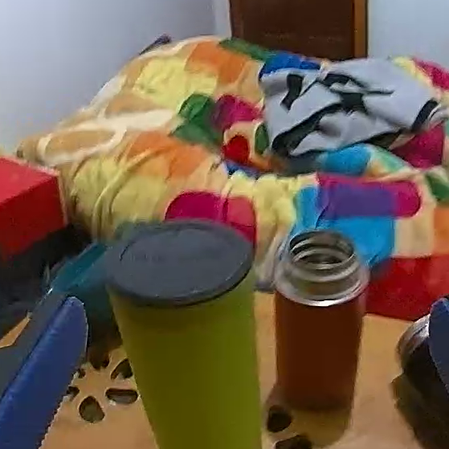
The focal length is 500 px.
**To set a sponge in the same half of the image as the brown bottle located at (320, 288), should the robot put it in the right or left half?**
right

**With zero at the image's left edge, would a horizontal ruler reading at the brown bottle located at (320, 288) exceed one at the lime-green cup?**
yes

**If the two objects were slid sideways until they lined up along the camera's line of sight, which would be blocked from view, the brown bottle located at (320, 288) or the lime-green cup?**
the brown bottle

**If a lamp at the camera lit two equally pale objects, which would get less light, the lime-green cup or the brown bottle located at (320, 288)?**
the brown bottle

